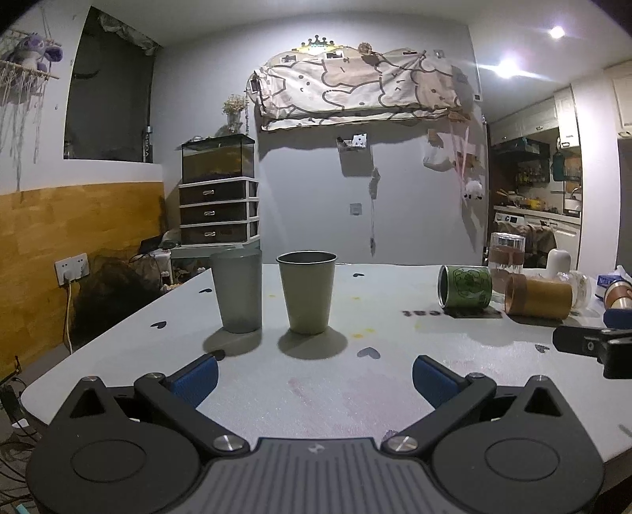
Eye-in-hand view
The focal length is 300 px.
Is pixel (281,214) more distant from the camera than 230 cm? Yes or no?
No.

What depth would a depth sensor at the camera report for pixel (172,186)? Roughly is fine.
138 cm.

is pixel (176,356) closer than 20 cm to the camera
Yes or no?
No.

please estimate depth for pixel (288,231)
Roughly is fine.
140 cm.

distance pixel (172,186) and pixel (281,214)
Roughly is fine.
63 cm.

